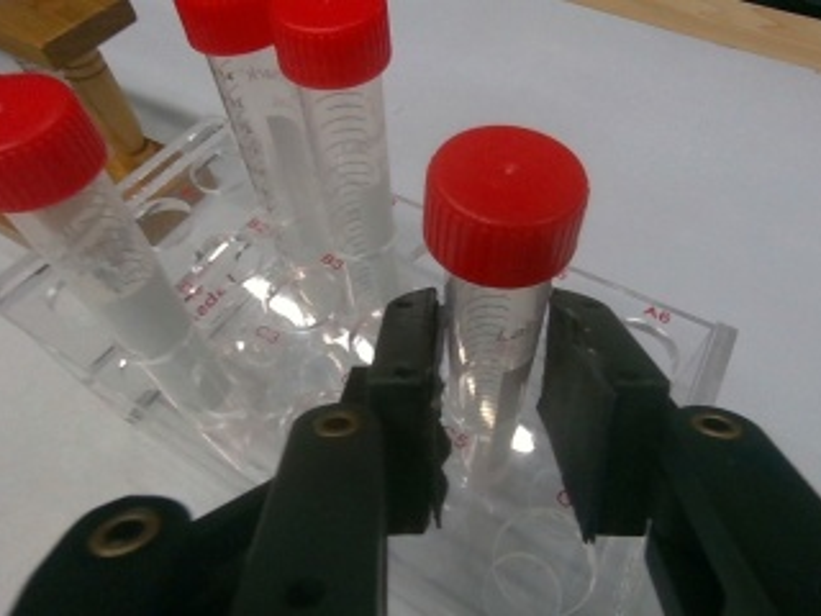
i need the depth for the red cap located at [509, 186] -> 6.3 cm
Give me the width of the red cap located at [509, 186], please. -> 1.8 cm
